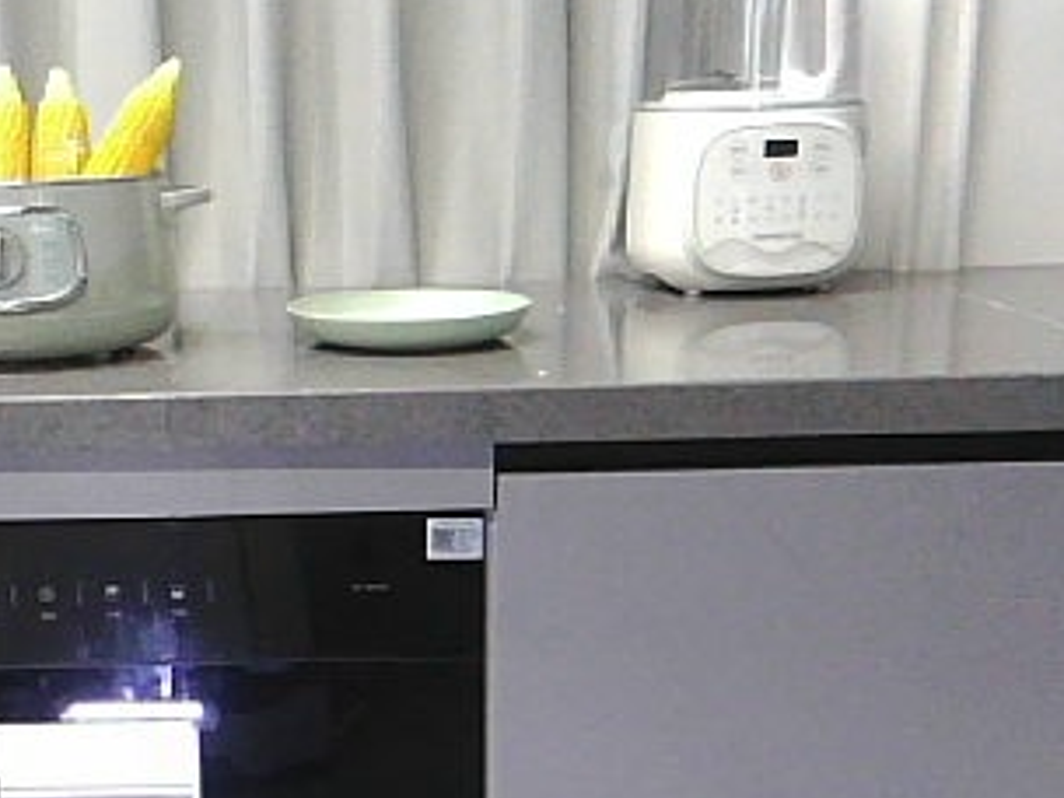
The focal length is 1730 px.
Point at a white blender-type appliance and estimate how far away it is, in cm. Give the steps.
Position in the image: (747, 162)
Edges: (647, 79), (860, 81)
Size in the image = sqrt((860 - 647)**2 + (81 - 79)**2) = 213 px
Real size ~ 20.8 cm
Distance = focal length * real size / size in the image = 1730 * 20.8 / 213 = 168.9 cm
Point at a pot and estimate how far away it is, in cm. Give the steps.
Position in the image: (54, 267)
Edges: (13, 183), (18, 358)
Size in the image = sqrt((18 - 13)**2 + (358 - 183)**2) = 175 px
Real size ~ 12.4 cm
Distance = focal length * real size / size in the image = 1730 * 12.4 / 175 = 122.6 cm
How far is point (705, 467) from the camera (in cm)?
120.3
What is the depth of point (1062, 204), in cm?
175.3
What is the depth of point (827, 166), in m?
1.544
